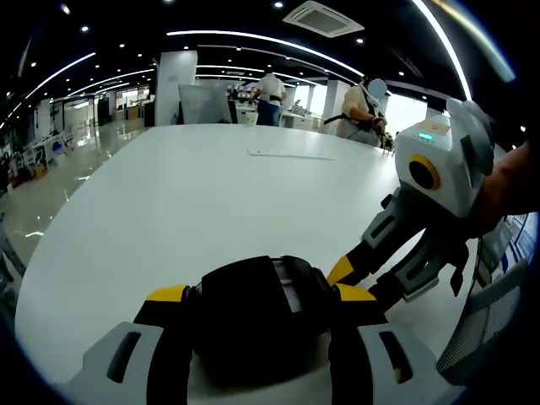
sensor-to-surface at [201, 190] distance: 302 millimeters
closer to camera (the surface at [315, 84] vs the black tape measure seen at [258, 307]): the black tape measure seen at [258, 307]
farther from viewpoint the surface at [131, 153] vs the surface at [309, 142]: the surface at [309, 142]
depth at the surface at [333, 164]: 558 millimeters
